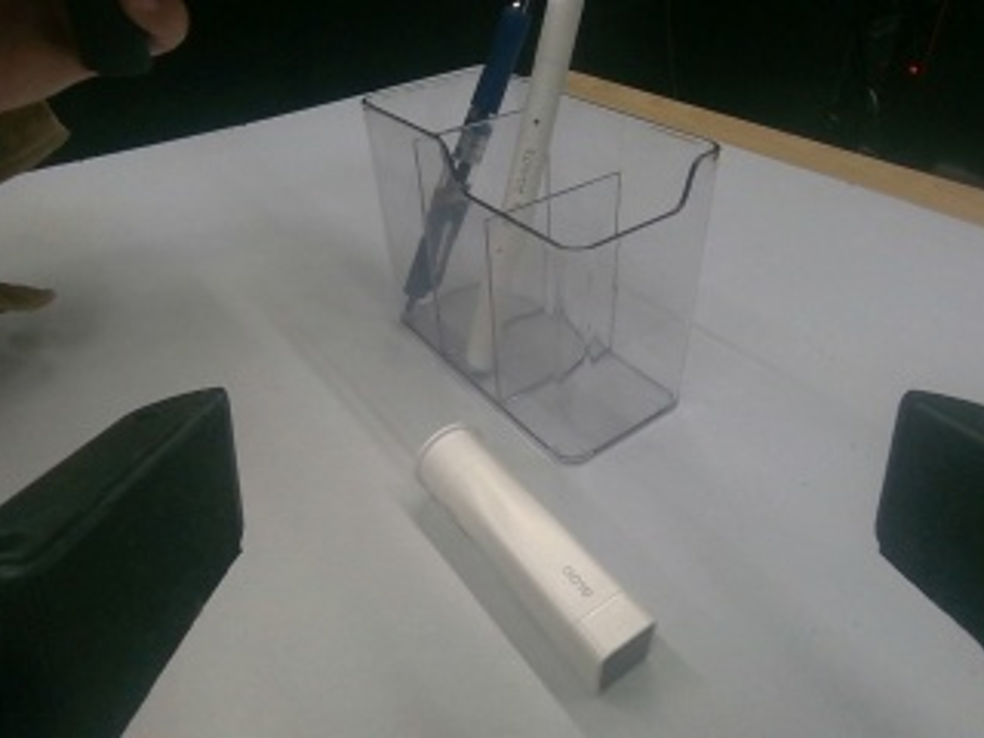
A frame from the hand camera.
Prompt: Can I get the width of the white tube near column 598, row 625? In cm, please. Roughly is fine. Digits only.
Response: 2

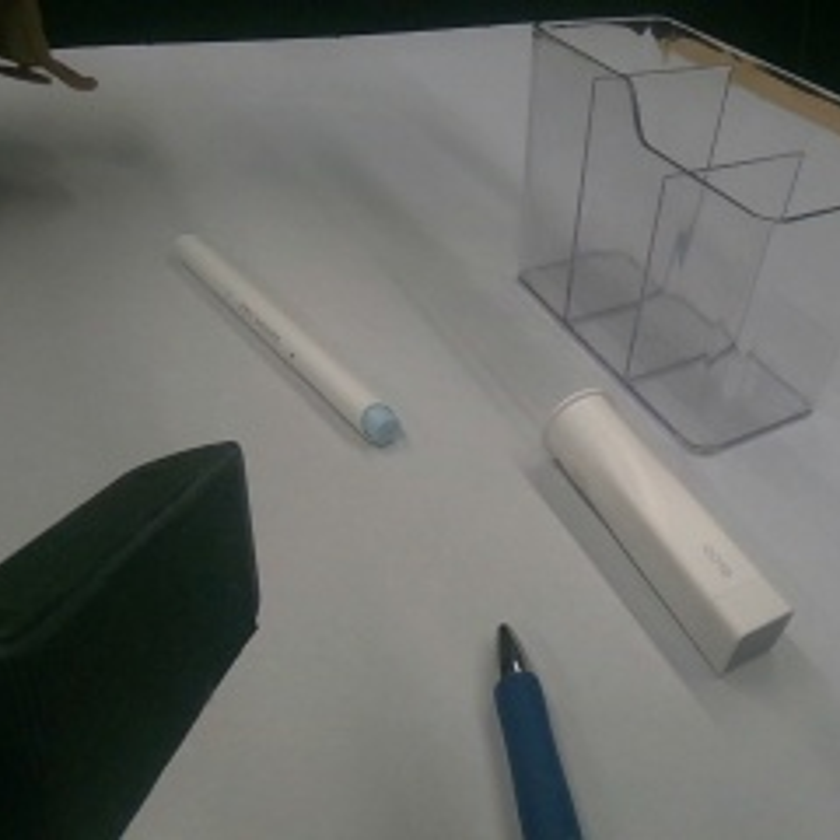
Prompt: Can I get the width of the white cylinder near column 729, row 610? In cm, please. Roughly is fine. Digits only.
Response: 2

